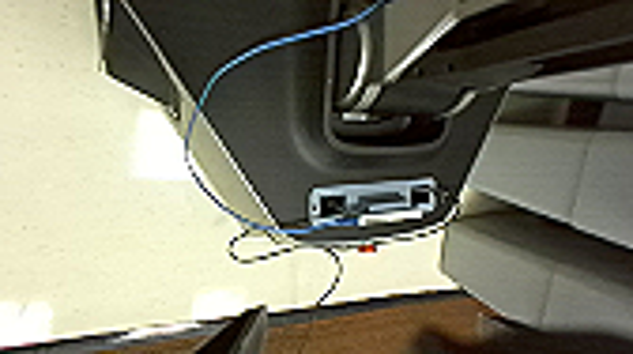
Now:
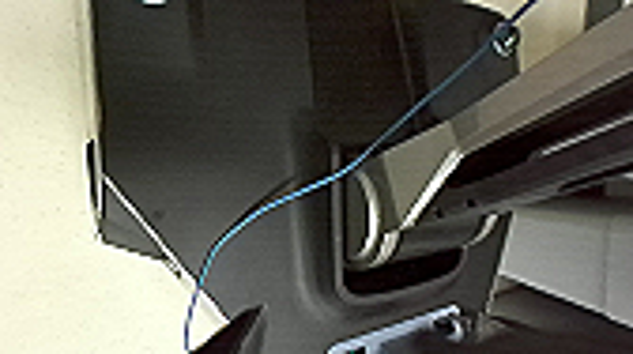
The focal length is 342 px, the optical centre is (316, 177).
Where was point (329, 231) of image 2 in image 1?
[322, 75]
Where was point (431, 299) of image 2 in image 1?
[411, 165]
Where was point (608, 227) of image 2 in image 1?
[589, 142]
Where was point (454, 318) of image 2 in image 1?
[429, 189]
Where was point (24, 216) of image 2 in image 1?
[30, 66]
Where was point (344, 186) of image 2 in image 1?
[340, 31]
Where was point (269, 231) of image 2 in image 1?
[266, 70]
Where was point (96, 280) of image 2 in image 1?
[100, 139]
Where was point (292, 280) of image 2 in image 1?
[284, 120]
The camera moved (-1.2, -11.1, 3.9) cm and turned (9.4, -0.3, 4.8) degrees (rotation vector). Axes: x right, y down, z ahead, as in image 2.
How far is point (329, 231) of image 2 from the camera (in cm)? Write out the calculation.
Same point in image 1: (322, 75)
Lens distortion: small
With the camera's turn undone = (322, 75) rotated by (-9.4, 0.3, -4.8) degrees = (318, 133)
Parallax in y = 133 - 231 = -98 px
Pixels from centre = 133 - 177 = -44 px
Depth = (focal length · move down - pixels from centre · move ahead) / parallax = (342 · (-11.1) - (-44) · 3.9) / (-98) = (-3796.2 - (-171.6)) / (-98) = -3624.6 / (-98) = 37.0 cm
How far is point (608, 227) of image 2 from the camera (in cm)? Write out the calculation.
Same point in image 1: (589, 142)
Lens distortion: small
With the camera's turn undone = (589, 142) rotated by (-9.4, 0.3, -4.8) degrees = (588, 175)
Parallax in y = 175 - 227 = -52 px
Pixels from centre = 175 - 177 = -2 px
Depth = (focal length · move down - pixels from centre · move ahead) / parallax = (342 · (-11.1) - (-2) · 3.9) / (-52) = (-3796.2 - (-7.8)) / (-52) = -3788.4 / (-52) = 72.9 cm
